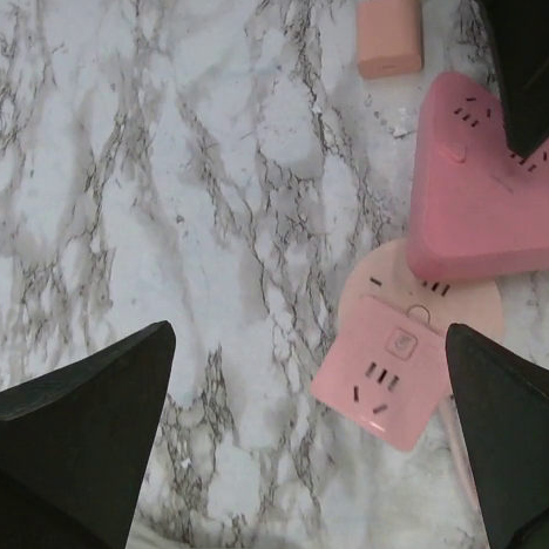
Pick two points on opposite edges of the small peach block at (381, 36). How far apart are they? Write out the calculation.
Actual size ≈ 4.2 cm
Endpoints: (357, 38), (422, 35)
Size in pixels = sqrt((422 - 357)^2 + (38 - 35)^2) = 65 px
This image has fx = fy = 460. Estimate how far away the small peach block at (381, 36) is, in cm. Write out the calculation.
Distance from the camera = focal length * actual size / size in pixels = 460 * 4.2 / 65 = 29.7 cm
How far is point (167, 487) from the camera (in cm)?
34.7
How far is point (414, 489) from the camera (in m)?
0.30
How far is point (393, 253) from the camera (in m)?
0.29
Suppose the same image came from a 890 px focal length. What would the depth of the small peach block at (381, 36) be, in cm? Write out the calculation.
Distance from the camera = focal length * actual size / size in pixels = 890 * 4.2 / 65 = 57.5 cm
